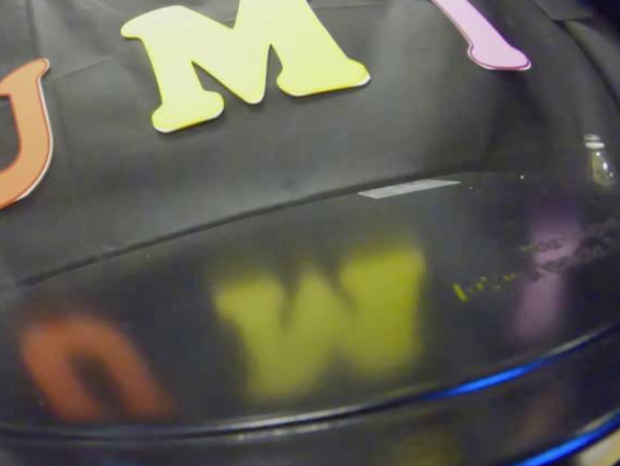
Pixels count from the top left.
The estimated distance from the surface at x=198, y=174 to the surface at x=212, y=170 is 2.2 cm.
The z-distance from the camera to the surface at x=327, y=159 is 52.9 cm.
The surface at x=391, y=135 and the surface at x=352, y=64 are 14.9 cm apart.
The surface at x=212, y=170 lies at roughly 51.4 cm from the camera.
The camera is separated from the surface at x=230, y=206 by 51.8 cm.
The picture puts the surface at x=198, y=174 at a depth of 51.1 cm.
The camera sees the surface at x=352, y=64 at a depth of 53.0 cm.
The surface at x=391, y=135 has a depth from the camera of 53.3 cm.
